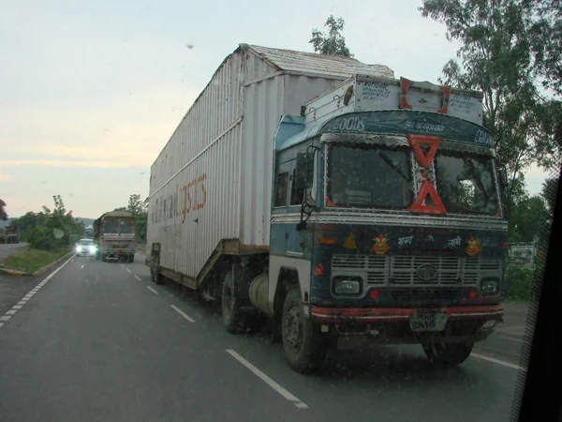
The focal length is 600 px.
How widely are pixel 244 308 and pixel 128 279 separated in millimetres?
13696

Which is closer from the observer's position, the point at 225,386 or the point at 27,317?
the point at 225,386

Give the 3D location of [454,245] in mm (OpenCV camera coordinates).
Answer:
(1939, 382, 6648)

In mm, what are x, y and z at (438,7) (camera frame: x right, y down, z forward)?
(4830, -6206, 18234)

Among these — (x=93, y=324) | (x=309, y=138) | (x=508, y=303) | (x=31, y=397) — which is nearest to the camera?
(x=31, y=397)

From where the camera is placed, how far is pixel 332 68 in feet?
31.2

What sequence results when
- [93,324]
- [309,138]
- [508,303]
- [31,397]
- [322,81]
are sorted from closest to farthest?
1. [31,397]
2. [309,138]
3. [322,81]
4. [93,324]
5. [508,303]

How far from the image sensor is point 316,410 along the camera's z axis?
5641 mm

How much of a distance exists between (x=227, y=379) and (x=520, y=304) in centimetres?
1044

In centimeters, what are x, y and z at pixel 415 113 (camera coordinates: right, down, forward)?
(156, -112, 691)

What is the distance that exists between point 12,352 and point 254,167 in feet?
14.5

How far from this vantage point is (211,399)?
602cm

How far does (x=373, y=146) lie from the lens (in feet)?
22.1

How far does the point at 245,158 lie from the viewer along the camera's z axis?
388 inches

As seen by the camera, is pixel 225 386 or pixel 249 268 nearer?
pixel 225 386

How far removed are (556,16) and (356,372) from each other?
11431 mm

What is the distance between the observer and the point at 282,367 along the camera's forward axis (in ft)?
24.7

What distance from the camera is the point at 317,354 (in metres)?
6.80

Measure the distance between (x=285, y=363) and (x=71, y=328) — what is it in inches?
179

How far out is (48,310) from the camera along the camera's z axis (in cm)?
1281

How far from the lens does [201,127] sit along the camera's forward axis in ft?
45.5

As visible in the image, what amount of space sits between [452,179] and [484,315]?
5.21 ft
